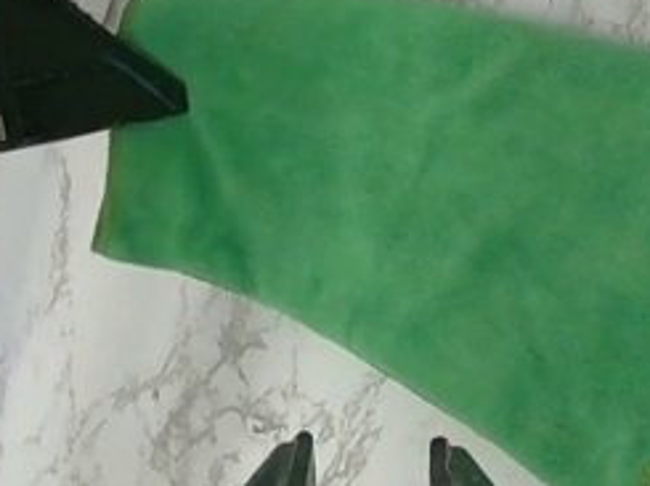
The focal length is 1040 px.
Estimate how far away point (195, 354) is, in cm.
50.9
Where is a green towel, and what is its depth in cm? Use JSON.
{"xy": [555, 227], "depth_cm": 35.7}
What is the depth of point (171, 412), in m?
0.516
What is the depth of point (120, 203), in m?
0.447
